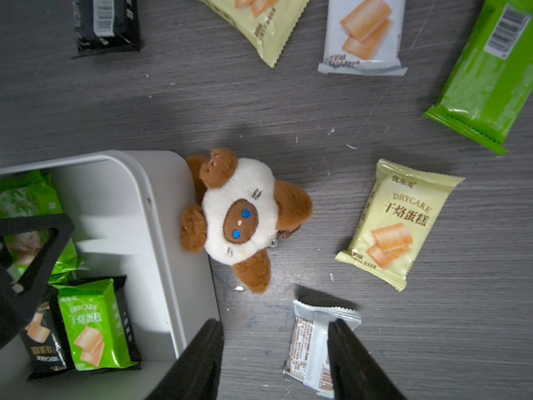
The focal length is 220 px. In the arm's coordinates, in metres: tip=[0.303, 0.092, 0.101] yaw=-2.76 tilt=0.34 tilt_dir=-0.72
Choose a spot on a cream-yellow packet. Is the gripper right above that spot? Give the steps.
Cream-yellow packet: pixel (409, 193)
Spot straight below the gripper: (301, 247)
Error right in the image ≈ 0.074 m
Error up in the image ≈ 0.046 m
Image right, in the arm's axes = (cos(yaw), sin(yaw)) = (cos(-2.76), sin(-2.76)) = (-0.928, -0.372)
Image up, in the arm's axes = (-sin(yaw), cos(yaw)) = (0.372, -0.928)
Move = error right × image right + error up × image up = 0.074 × (-0.928, -0.372) + 0.046 × (0.372, -0.928) = (-0.052, -0.070) m
New position = tip + move = (0.303, 0.092) + (-0.052, -0.070) = (0.251, 0.022) m
Length of the move = √((-0.052)² + (-0.070)²) = 0.087 m
Lined up (within 0.02 m)? 0.087 ≥ 0.02, so no
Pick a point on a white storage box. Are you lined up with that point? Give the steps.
White storage box: pixel (125, 193)
Spot straight below the gripper: (301, 247)
Error right in the image ≈ -0.153 m
Error up in the image ≈ 0.039 m
Image right, in the arm's axes = (cos(yaw), sin(yaw)) = (cos(-2.76), sin(-2.76)) = (-0.928, -0.372)
Image up, in the arm's axes = (-sin(yaw), cos(yaw)) = (0.372, -0.928)
Move = error right × image right + error up × image up = -0.153 × (-0.928, -0.372) + 0.039 × (0.372, -0.928) = (0.156, 0.021) m
New position = tip + move = (0.303, 0.092) + (0.156, 0.021) = (0.459, 0.113) m
Length of the move = √(0.156² + 0.021²) = 0.157 m
Lined up (within 0.02 m)? 0.157 ≥ 0.02, so no
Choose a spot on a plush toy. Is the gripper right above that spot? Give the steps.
Plush toy: pixel (249, 207)
Spot straight below the gripper: (301, 247)
Error right in the image ≈ -0.031 m
Error up in the image ≈ 0.037 m
Image right, in the arm's axes = (cos(yaw), sin(yaw)) = (cos(-2.76), sin(-2.76)) = (-0.928, -0.372)
Image up, in the arm's axes = (-sin(yaw), cos(yaw)) = (0.372, -0.928)
Move = error right × image right + error up × image up = -0.031 × (-0.928, -0.372) + 0.037 × (0.372, -0.928) = (0.043, -0.023) m
New position = tip + move = (0.303, 0.092) + (0.043, -0.023) = (0.346, 0.069) m
Length of the move = √(0.043² + (-0.023)²) = 0.049 m
Lined up (within 0.02 m)? 0.049 ≥ 0.02, so no
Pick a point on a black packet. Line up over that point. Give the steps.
Black packet: pixel (107, 24)
Spot straight below the gripper: (301, 247)
Error right in the image ≈ -0.137 m
Error up in the image ≈ 0.153 m
Image right, in the arm's axes = (cos(yaw), sin(yaw)) = (cos(-2.76), sin(-2.76)) = (-0.928, -0.372)
Image up, in the arm's axes = (-sin(yaw), cos(yaw)) = (0.372, -0.928)
Move = error right × image right + error up × image up = -0.137 × (-0.928, -0.372) + 0.153 × (0.372, -0.928) = (0.184, -0.091) m
New position = tip + move = (0.303, 0.092) + (0.184, -0.091) = (0.487, 0.001) m
Length of the move = √(0.184² + (-0.091)²) = 0.205 m
Lined up before the move (within 0.02 m)? 0.205 ≥ 0.02, so no
